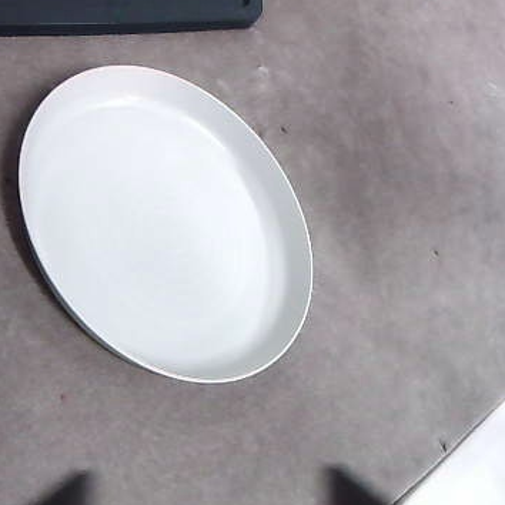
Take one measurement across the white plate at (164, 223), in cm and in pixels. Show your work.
Actual size ≈ 18.6 cm
Edge pixels: (41, 102), (287, 348)
Size in pixels = sqrt((287 - 41)^2 + (348 - 102)^2) = 348 px
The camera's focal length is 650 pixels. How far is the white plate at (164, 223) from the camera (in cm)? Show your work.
Distance from the camera = focal length * actual size / size in pixels = 650 * 18.6 / 348 = 34.7 cm
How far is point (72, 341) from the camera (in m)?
0.31
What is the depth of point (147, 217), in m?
0.36
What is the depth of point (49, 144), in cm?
33.1
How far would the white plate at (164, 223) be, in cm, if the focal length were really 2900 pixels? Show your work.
Distance from the camera = focal length * actual size / size in pixels = 2900 * 18.6 / 348 = 155.0 cm
